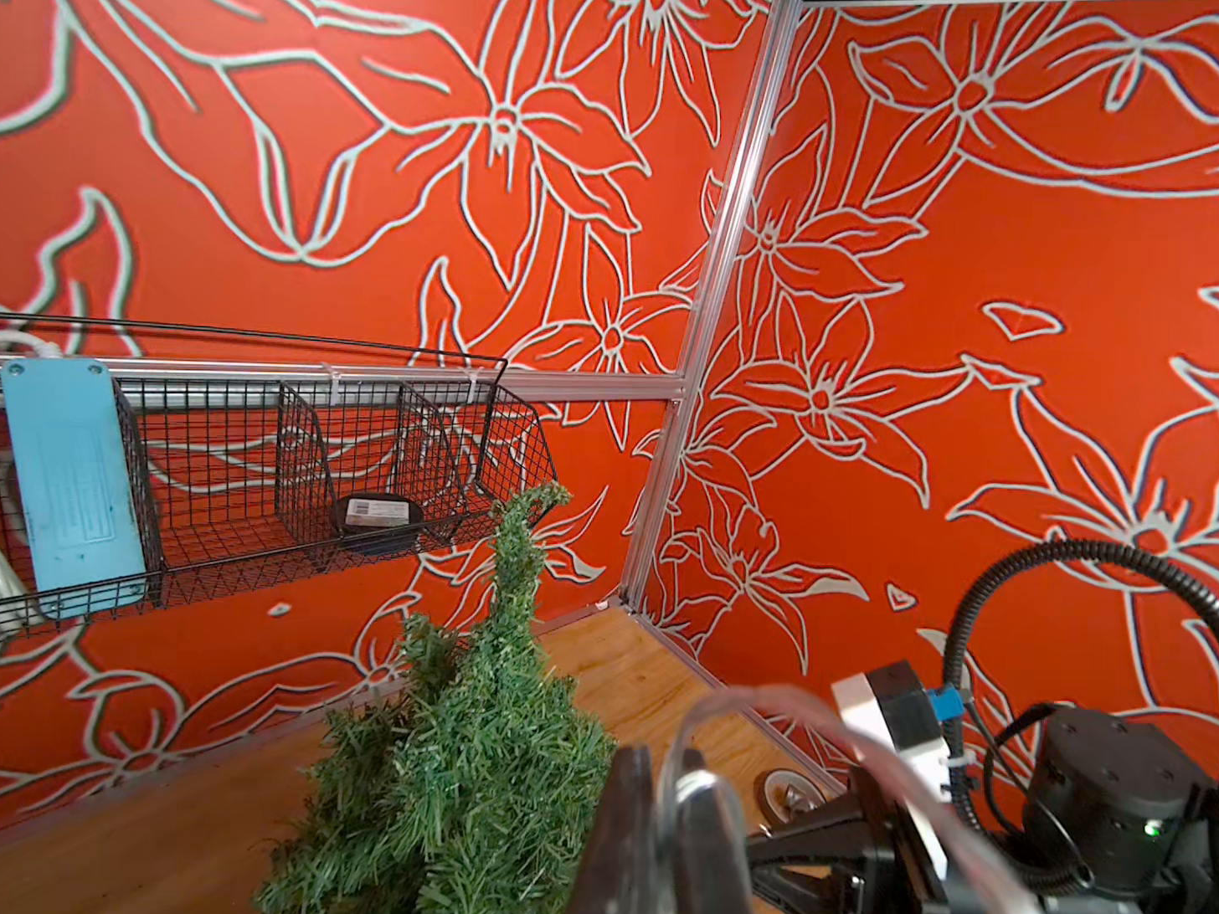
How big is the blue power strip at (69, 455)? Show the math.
Actual size ≈ 14.1 cm
Edges: (52, 358), (92, 583)
Size in pixels = √((92 − 52)² + (583 − 358)²) = 229 px
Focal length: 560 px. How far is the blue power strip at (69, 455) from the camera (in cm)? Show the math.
Depth = focal length × actual size ÷ size in pixels = 560 × 14.1 ÷ 229 = 34.5 cm
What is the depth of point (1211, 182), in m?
0.55
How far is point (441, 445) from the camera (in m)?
0.68
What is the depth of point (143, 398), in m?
0.44
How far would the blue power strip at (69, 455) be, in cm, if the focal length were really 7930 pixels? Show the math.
Depth = focal length × actual size ÷ size in pixels = 7930 × 14.1 ÷ 229 = 488.3 cm
